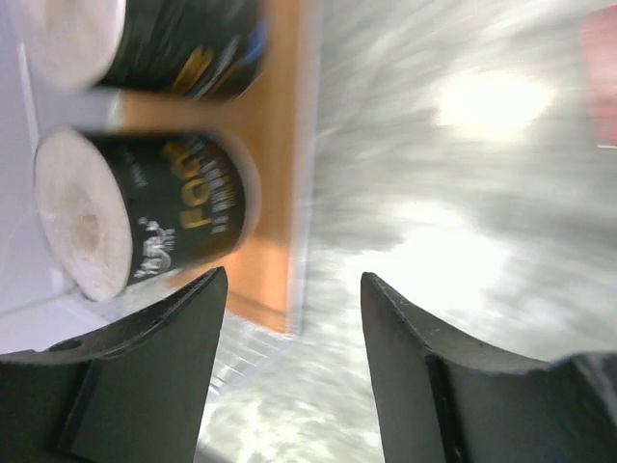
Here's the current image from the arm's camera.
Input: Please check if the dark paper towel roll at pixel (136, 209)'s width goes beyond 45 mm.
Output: yes
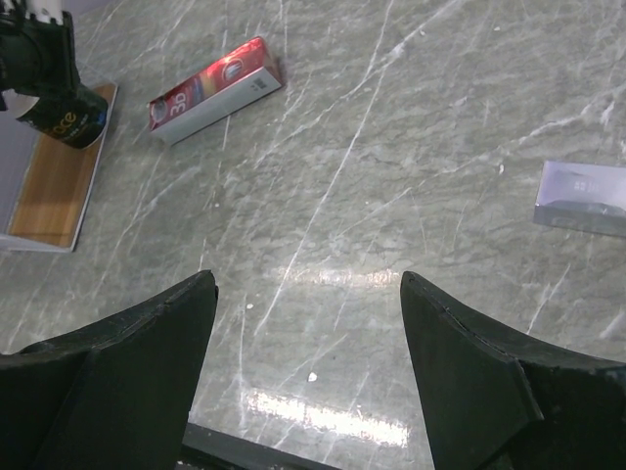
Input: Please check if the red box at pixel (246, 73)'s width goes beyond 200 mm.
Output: no
